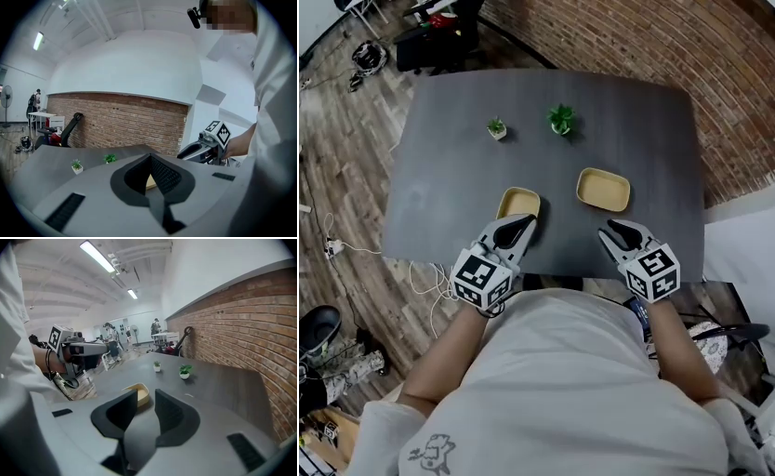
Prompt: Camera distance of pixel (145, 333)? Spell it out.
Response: Five hundred thirteen centimetres.

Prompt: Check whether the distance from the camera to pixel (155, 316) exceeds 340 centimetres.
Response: Yes.

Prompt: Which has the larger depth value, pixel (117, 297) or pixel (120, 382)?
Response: Pixel (117, 297).

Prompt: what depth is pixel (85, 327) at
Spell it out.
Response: Four hundred sixty-three centimetres.

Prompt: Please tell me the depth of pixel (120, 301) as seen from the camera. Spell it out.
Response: Four hundred thirty-four centimetres.

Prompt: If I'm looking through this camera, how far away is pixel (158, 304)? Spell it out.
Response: Four hundred thirty-two centimetres.

